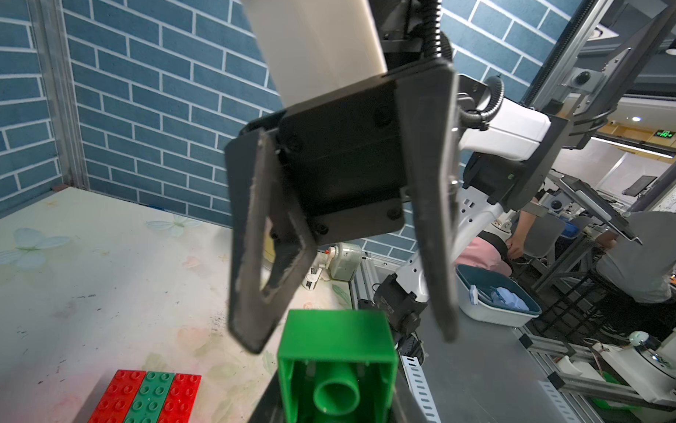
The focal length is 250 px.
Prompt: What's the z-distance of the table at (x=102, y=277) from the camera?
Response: 16.5 inches

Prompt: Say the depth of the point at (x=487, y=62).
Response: 22.7 inches

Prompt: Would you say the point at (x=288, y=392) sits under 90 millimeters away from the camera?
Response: yep

